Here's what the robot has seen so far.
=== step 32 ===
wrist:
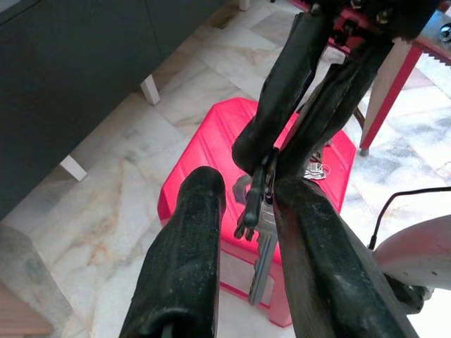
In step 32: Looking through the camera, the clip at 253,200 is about 4.0 inches away.
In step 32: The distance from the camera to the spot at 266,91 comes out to 4.5 inches.
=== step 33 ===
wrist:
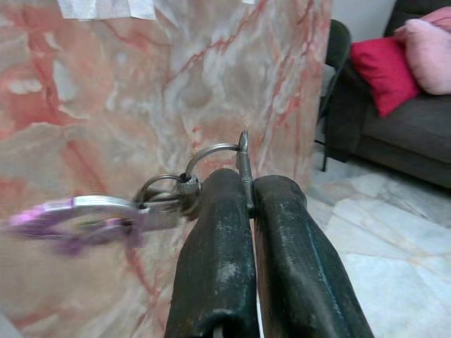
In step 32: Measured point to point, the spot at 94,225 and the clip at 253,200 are 34.8 inches apart.
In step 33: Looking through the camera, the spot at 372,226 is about 45.7 inches away.
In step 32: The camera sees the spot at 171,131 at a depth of 40.4 inches.
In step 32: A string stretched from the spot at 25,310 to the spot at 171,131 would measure 25.8 inches.
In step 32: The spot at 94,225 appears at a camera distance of 34.0 inches.
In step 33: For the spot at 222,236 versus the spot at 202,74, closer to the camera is the spot at 222,236.
